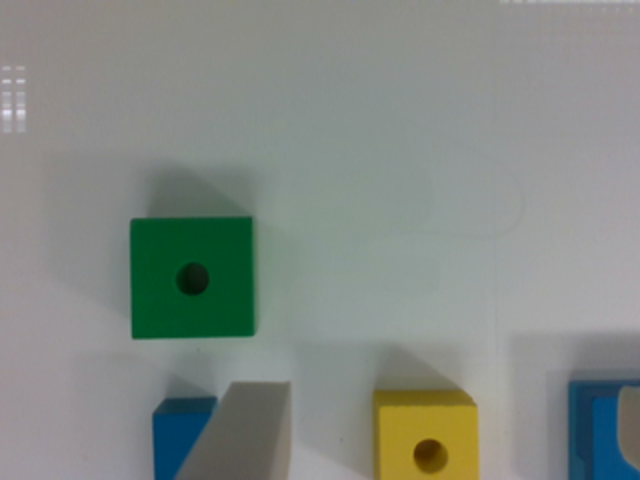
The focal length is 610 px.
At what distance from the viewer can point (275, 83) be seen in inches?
12.91

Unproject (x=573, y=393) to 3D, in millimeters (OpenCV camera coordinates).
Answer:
(136, 83, 333)

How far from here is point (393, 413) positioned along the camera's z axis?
0.308 meters

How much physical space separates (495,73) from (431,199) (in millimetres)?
75

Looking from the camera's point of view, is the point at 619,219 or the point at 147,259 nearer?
the point at 147,259

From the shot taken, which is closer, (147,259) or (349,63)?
(147,259)

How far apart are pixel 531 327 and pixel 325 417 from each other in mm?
123

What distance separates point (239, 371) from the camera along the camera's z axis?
1.099ft

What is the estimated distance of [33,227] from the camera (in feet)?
1.079

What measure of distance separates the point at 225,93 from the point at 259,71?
2.2 cm

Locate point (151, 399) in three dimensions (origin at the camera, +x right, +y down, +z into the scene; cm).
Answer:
(-9.2, 8.7, 33.4)

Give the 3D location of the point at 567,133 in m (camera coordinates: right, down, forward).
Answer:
(0.132, -0.057, 0.332)

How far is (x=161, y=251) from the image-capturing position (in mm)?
304

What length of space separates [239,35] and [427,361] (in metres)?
0.202

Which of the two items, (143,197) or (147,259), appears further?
(143,197)

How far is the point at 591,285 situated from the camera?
0.336 metres

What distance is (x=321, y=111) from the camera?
32.9 centimetres

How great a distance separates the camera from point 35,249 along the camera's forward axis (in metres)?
0.329

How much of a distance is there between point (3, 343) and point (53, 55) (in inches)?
6.11

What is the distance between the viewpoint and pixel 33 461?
33.4 centimetres

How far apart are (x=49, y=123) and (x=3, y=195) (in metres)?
0.045
